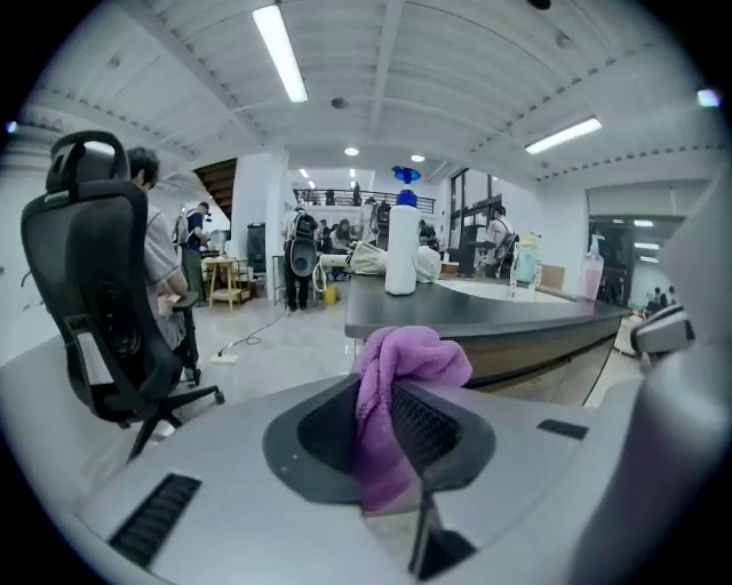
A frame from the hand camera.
Depth of the cloth at column 404, row 363 from the viewer? A rough figure will do.
0.1 m
How far back from the lens is the surface at column 280, row 153? A rough figure will do.
2.1 m
What's the depth of the surface at column 303, row 143 in this frame? A rough figure will do.
2.2 m
I wonder if the surface at column 293, row 269 is further away from the camera than the surface at column 378, row 411. Return a boolean.
true
Any idea how far the cloth at column 404, row 363 is from the surface at column 293, row 269? A rough figure will do.
2.0 m
Is the surface at column 414, row 354 nearer than 0.052 m to the camera or not? Return a boolean.
false
the depth at the surface at column 429, row 137? A rough figure will do.
2.1 m
Compute the depth of the surface at column 459, row 147 in camera coordinates. A rough figure will do.
2.3 m
